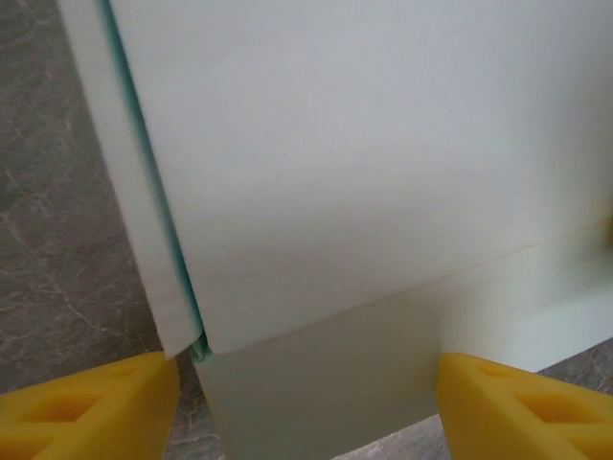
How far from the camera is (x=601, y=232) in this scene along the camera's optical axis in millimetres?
97

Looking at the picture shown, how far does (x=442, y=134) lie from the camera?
8.4 cm

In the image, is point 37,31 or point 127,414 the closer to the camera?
point 127,414

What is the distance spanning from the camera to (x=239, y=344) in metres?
0.076

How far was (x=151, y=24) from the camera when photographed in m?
0.067

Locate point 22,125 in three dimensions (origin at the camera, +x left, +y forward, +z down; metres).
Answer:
(0.078, 0.104, -0.030)

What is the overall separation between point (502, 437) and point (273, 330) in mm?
45

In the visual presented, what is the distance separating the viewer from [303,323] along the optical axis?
0.078 m

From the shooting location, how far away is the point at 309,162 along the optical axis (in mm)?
77

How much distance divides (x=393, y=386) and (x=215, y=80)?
0.077m

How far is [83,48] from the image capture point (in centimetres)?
6.8

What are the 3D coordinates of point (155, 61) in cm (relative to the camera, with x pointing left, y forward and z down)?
(2.7, 6.8, -3.1)

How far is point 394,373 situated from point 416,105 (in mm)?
61

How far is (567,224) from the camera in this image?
0.308ft

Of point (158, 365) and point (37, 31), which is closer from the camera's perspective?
point (158, 365)

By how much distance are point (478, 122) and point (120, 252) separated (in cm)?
10.1

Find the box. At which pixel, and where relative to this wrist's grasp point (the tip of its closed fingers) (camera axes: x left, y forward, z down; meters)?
(364, 172), offset (-0.012, -0.014, -0.047)
